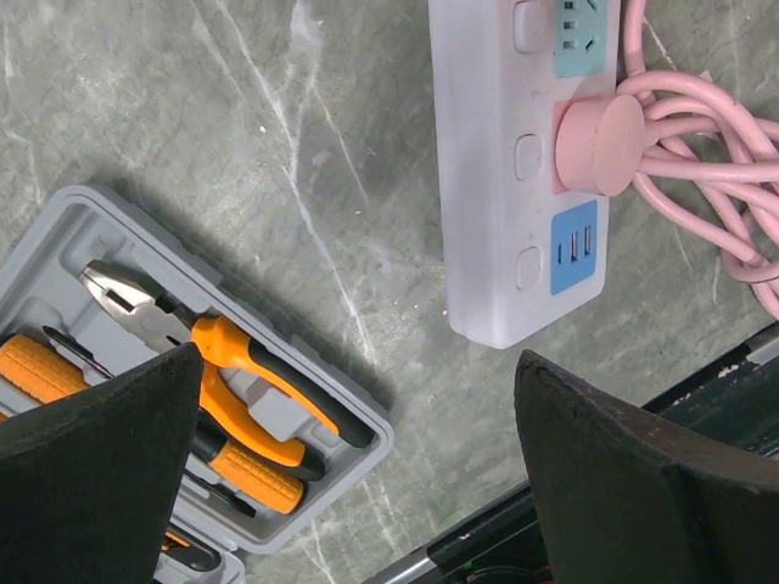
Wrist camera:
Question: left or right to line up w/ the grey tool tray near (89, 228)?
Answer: Left.

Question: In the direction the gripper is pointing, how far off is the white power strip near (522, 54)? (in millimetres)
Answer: Looks like 90 millimetres.

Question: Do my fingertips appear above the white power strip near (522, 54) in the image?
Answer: No.

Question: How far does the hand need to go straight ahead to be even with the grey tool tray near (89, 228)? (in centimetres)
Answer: Something like 10.3 centimetres.

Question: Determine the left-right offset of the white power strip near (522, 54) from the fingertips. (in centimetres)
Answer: Best guess: 5.2 centimetres to the right.

